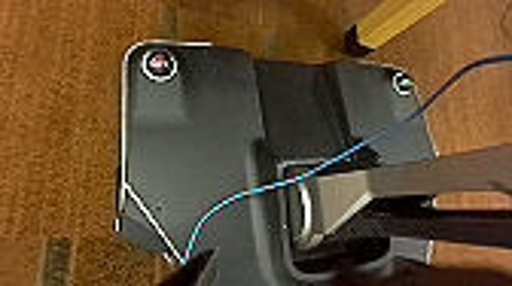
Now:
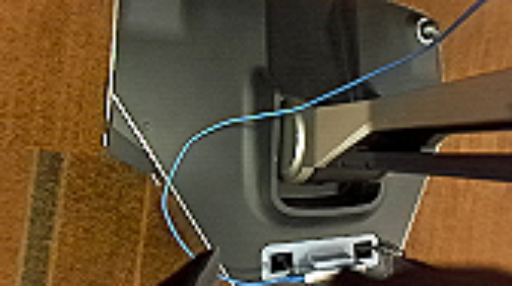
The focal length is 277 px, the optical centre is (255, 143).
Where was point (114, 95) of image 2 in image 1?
[126, 184]
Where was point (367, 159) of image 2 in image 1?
[372, 225]
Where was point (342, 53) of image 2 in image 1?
[331, 113]
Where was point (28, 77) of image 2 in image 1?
[38, 168]
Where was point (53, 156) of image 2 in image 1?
[61, 243]
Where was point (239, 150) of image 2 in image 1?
[248, 222]
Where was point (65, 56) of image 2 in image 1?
[72, 143]
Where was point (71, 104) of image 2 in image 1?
[79, 189]
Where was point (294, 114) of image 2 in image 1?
[296, 183]
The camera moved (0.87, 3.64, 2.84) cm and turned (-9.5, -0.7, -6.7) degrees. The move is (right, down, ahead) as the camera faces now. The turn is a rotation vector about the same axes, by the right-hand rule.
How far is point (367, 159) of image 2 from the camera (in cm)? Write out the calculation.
In image 1: (372, 225)
Lens distortion: small
Without the rotation = (372, 225) rotated by (9.5, 0.7, 6.7) degrees = (364, 190)
Parallax in y = 190 − 159 = 31 px
Pixels from centre = 190 − 143 = 47 px
Depth = (focal length × move down − pixels from centre × move ahead) / parallax = (277 × 3.64 − 47 × 2.84) / 31 = (1008.28 − 133.48) / 31 = 874.8 / 31 = 28.2 cm
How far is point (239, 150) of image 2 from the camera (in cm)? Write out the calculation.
In image 1: (248, 222)
Lens distortion: small
Without the rotation = (248, 222) rotated by (9.5, 0.7, 6.7) degrees = (245, 173)
Parallax in y = 173 − 150 = 23 px
Pixels from centre = 173 − 143 = 30 px
Depth = (focal length × move down − pixels from centre × move ahead) / parallax = (277 × 3.64 − 30 × 2.84) / 23 = (1008.28 − 85.2) / 23 = 923.08 / 23 = 40.1 cm
